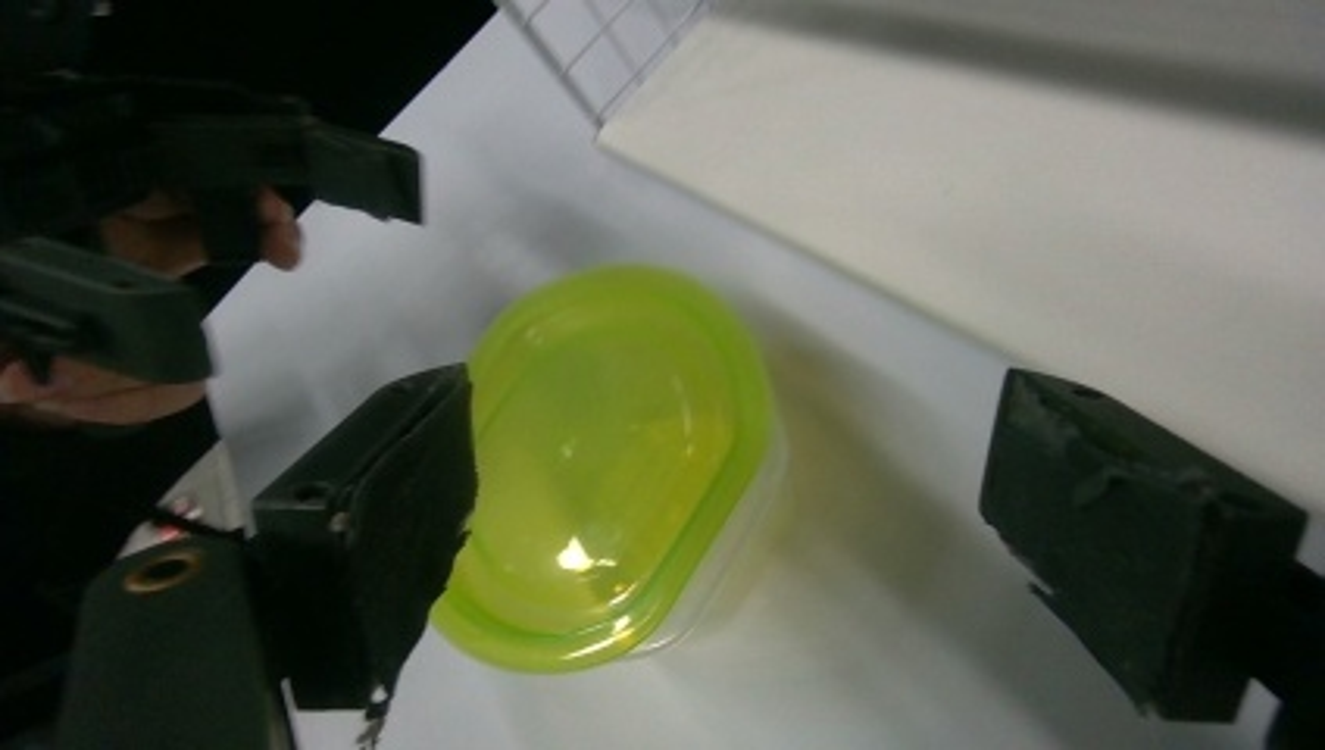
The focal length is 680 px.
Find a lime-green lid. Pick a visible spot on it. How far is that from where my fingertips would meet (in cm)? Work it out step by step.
Where the fingertips would meet: pixel (714, 426), depth ~ 11.2 cm
Lime-green lid: pixel (623, 398), depth ~ 16.8 cm
Forward = object depth - fingertip depth = 16.8 - 11.2 = 5.6 cm
Right of the fingertips ~ -1.8 cm
Down from the fingertips ~ -0.3 cm
Straight-line distance = sqrt(forward**2 + right**2 + down**2) = sqrt(5.6**2 + (-1.8)**2 + (-0.3)**2) = 5.9 cm
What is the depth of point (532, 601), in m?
0.154
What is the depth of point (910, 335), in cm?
20.1
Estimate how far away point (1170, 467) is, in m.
0.067
